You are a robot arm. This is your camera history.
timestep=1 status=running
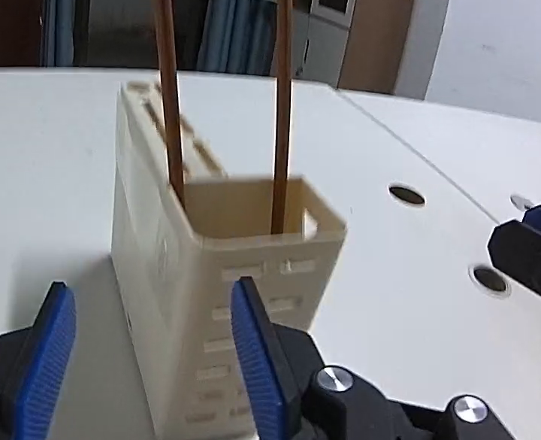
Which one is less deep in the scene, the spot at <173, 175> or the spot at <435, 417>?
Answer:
The spot at <435, 417> is closer.
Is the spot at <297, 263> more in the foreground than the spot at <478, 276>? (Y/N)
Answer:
Y
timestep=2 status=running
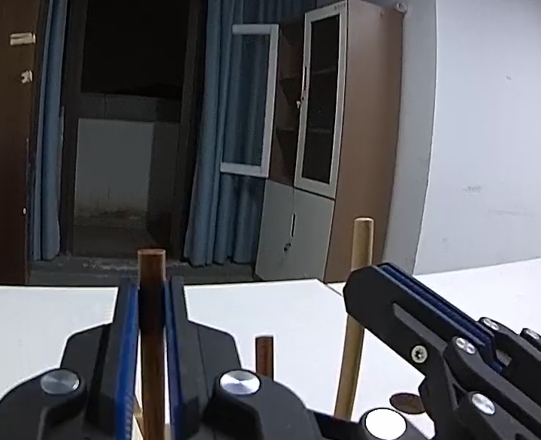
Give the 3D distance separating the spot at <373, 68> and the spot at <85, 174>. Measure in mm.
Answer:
Approximately 2365 mm.
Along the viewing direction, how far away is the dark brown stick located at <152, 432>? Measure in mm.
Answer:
It's roughly 109 mm from the lens.
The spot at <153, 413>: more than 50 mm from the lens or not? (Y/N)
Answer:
Y
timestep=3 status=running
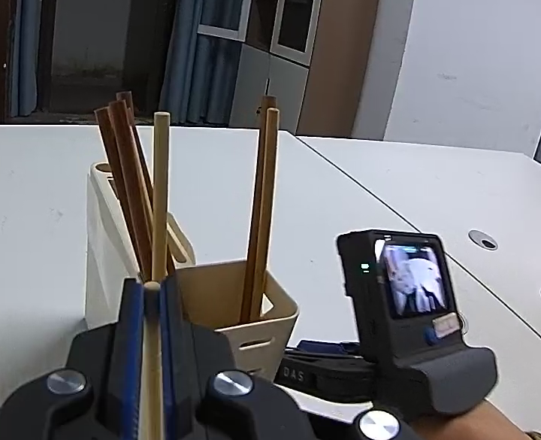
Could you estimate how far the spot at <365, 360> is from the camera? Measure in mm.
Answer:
I'd estimate 263 mm.
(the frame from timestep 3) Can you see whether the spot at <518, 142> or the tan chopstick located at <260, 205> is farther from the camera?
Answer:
The spot at <518, 142> is the more distant one.
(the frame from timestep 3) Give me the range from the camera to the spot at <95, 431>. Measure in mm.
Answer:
Its depth is about 67 mm.
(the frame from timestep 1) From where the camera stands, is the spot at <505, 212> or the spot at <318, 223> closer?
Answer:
The spot at <318, 223>, I think.
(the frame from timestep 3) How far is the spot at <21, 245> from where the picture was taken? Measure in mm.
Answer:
Around 488 mm.
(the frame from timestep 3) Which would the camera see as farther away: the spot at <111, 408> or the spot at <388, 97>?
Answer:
The spot at <388, 97> is the more distant one.
